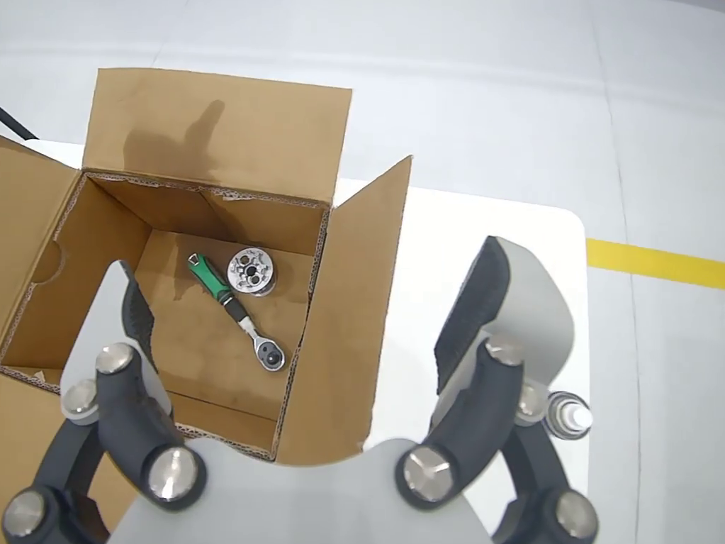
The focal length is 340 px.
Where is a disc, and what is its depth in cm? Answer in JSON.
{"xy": [251, 271], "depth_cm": 43.0}
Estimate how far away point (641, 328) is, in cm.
96.7
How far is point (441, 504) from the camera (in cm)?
5.3
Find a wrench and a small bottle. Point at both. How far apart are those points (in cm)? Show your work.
Wrench: at (233, 310), depth ≈ 44.9 cm
Small bottle: at (565, 415), depth ≈ 30.9 cm
Gap in the image plane ≈ 34.9 cm
Depth gap = 44.9 - 30.9 = 14.0 cm
Straight-line distance = √(gap in the image plane² + depth gap²) = √(34.9² + 14.0²) = 37.6 cm
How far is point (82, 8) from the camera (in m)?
1.81
